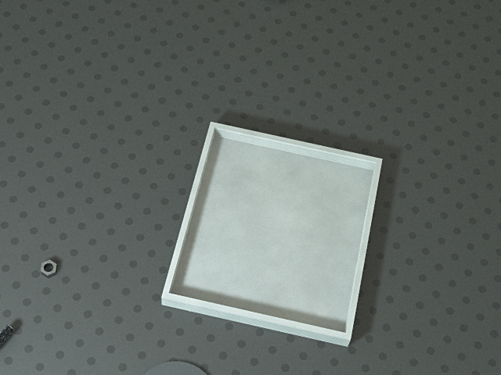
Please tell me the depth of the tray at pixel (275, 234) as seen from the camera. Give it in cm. 111.7 centimetres
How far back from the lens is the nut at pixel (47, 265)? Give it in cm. 108.0 centimetres
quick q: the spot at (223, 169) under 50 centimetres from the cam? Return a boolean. False
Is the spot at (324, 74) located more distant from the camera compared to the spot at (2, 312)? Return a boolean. True
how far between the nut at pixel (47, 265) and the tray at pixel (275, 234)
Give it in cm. 25.0 centimetres
